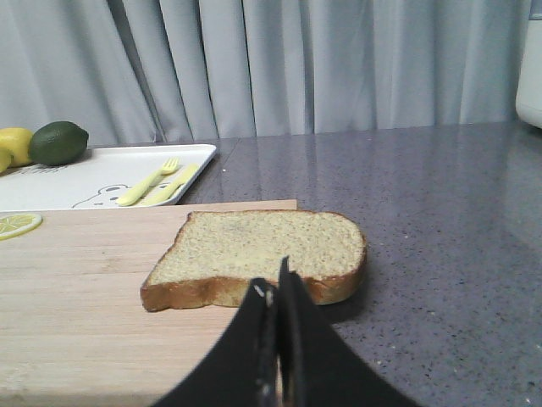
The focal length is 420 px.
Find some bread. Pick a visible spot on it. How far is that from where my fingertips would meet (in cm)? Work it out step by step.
Where the fingertips would meet: at (279, 308), depth ≈ 11.7 cm
Bread: at (263, 252), depth ≈ 28.8 cm
Ahead = object depth − fingertip depth = 28.8 − 11.7 = 17.1 cm
Right of the fingertips ≈ -0.6 cm
Down from the fingertips ≈ 0.9 cm
Straight-line distance = √(ahead² + right² + down²) = √(17.1² + (-0.6)² + 0.9²) = 17.1 cm
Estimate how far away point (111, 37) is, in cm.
71.6
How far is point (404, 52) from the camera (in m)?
0.671
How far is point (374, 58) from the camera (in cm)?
69.9
